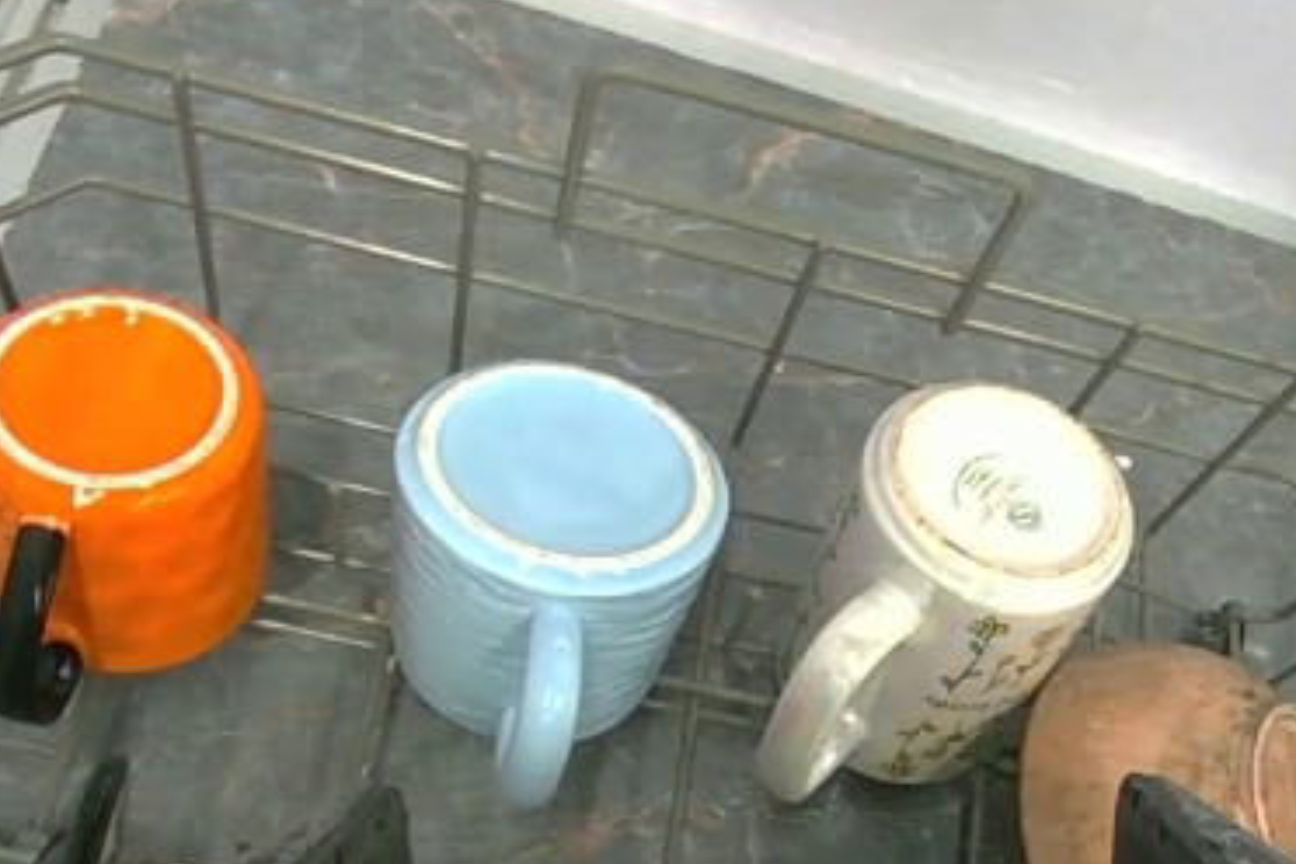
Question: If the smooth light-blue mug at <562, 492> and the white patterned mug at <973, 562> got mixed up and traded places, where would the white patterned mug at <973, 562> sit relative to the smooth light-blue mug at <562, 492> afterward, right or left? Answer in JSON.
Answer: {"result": "left"}

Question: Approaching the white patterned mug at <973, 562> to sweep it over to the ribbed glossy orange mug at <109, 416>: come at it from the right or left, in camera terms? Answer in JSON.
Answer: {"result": "right"}

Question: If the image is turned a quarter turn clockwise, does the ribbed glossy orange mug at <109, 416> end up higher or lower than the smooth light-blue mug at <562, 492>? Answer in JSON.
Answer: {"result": "higher"}

